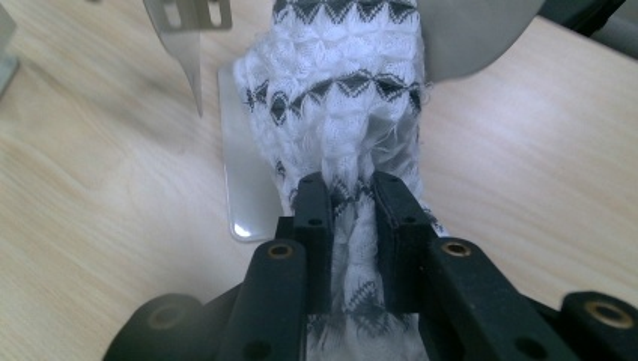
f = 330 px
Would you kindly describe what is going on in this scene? A black two-fingered gripper is closed around a white, textured piece of fabric with dark patterned bands. Grey metal plates stand and lie around it on a light wood-look surface.
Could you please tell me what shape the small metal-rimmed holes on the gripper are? Round
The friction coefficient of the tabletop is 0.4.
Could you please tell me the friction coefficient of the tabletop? 0.4
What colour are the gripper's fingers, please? Black
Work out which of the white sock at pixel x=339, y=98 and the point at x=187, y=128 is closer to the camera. That's the white sock at pixel x=339, y=98.
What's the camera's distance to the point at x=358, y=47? I'd say 10.5 cm.
